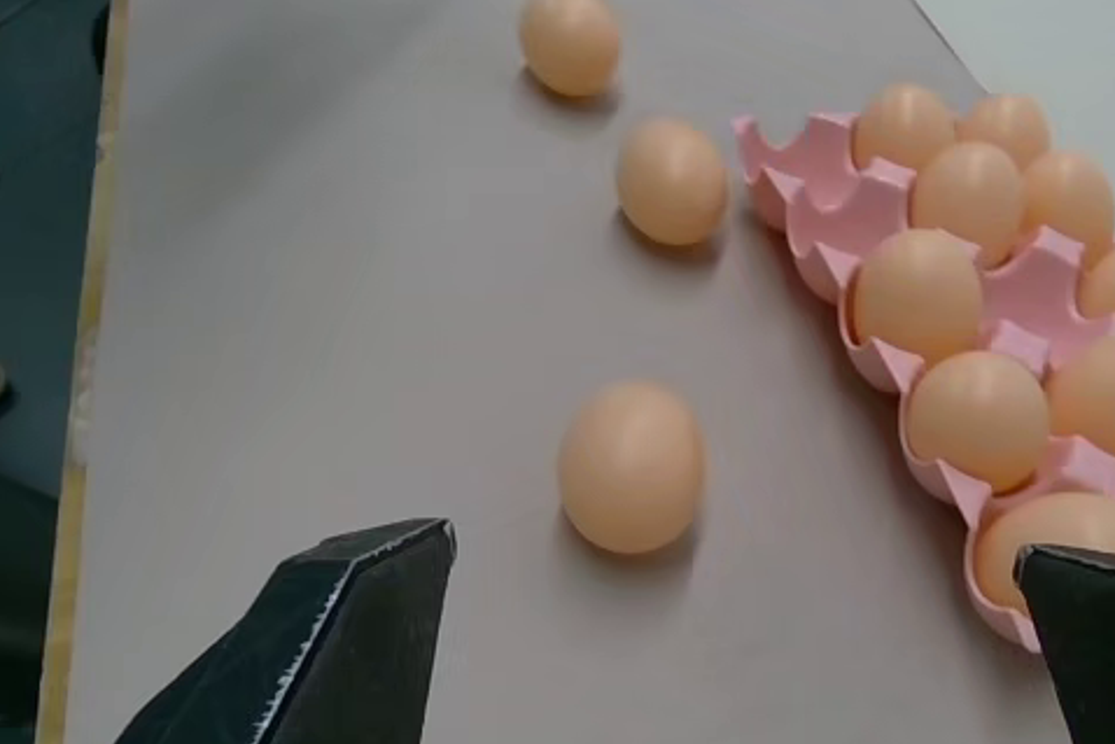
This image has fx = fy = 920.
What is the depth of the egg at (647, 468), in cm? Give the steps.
True span ≈ 3.7 cm
Endpoints: (558, 468), (703, 468)
Apparent span = 703 − 558 = 145 px
Distance from the camera = focal length × true span ÷ apparent span = 920 × 3.7 ÷ 145 = 23.5 cm
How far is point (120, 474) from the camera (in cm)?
23.5
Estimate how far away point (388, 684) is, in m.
0.079
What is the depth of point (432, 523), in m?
0.096
